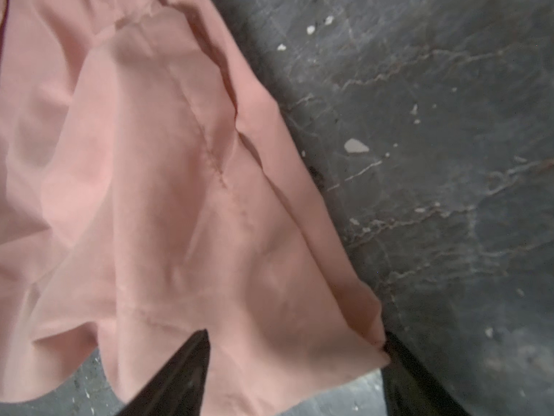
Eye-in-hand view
Question: Is the leg hem located at x=356, y=325 positioned less than 0.05m from the arm's fingertips?
Answer: Yes

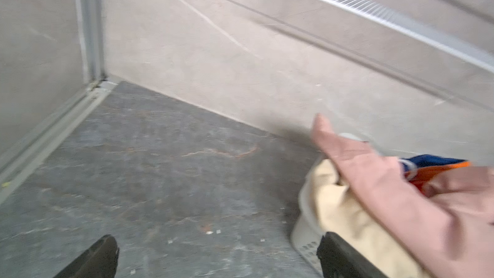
Question: Is the white perforated plastic basket located at x=306, y=246 positioned less than 0.5m from the arm's fingertips?
Answer: Yes

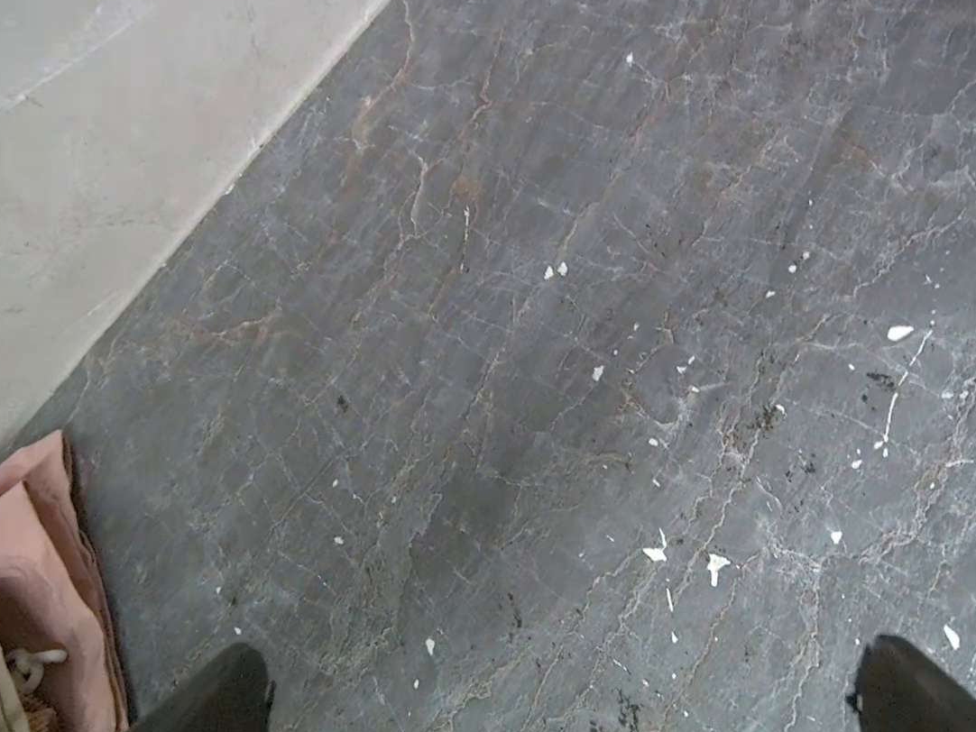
Question: Is the salmon-pink shorts located at x=25, y=558 positioned less than 0.57m from the arm's fingertips?
Answer: Yes

